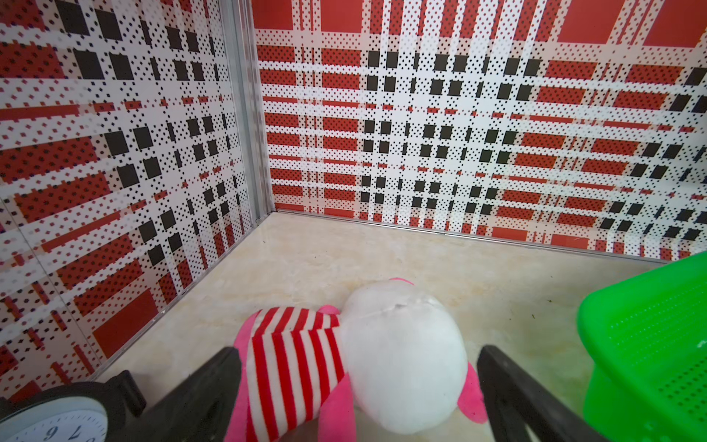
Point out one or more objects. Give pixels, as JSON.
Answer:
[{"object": "empty green mesh basket", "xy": [595, 306]}]

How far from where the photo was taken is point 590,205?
47.8 centimetres

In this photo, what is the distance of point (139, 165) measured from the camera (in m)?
0.293

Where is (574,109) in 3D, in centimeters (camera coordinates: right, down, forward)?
(36.0, -16.9, 41.0)

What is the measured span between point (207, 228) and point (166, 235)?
0.254ft

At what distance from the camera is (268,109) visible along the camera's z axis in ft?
1.565

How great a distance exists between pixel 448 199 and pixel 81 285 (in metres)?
0.545

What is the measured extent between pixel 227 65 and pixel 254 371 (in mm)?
443

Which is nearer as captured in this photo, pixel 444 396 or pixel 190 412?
pixel 190 412

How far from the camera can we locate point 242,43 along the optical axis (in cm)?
41.6

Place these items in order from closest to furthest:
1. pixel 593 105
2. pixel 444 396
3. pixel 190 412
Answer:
pixel 190 412, pixel 444 396, pixel 593 105

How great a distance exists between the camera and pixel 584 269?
1.310 ft

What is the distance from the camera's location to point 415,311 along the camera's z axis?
0.205 m

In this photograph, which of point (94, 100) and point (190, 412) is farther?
point (94, 100)

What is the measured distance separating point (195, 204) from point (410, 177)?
38.2 cm

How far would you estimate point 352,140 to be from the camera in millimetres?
484

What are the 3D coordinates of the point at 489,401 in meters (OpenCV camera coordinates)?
(0.046, 0.059, 0.086)

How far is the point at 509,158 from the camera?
0.459 metres
